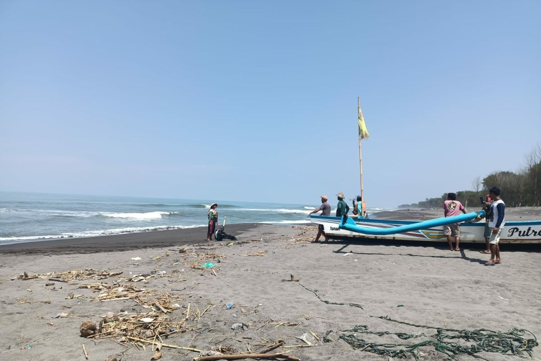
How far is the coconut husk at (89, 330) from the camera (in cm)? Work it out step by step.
Opposite edges: (79, 329), (97, 329)
Actual span ~ 24.5 cm
Span in pixels = 97 - 79 = 18 px
Focal length ~ 310 px
Distance = focal length * actual span / span in pixels = 310 * 24.5 / 18 = 421.9 cm
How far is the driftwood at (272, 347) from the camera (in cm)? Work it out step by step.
Opposite edges: (262, 353), (282, 341)
Actual span ~ 29.1 cm
Span in pixels = sqrt((282 - 262)**2 + (353 - 341)**2) = 23 px
Distance = focal length * actual span / span in pixels = 310 * 29.1 / 23 = 392.2 cm
